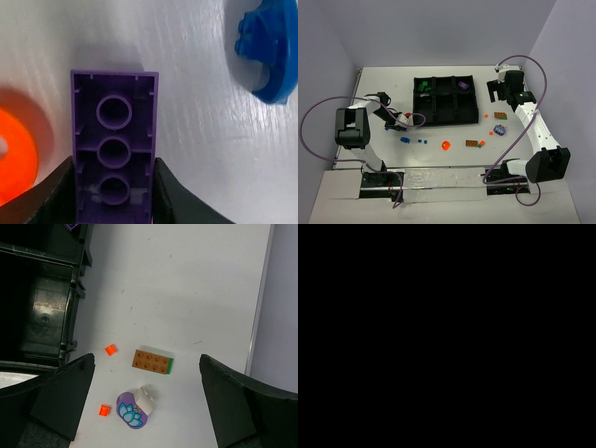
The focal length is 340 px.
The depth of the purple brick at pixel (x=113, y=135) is 126 millimeters.
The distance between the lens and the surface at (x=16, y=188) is 143 millimeters.
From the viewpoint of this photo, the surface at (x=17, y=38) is 142 millimeters away.
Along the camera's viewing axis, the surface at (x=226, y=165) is 158 millimeters out.
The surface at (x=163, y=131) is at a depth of 153 millimeters.
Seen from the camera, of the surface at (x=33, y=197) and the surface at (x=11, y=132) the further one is the surface at (x=11, y=132).
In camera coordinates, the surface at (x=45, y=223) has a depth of 85 millimeters.
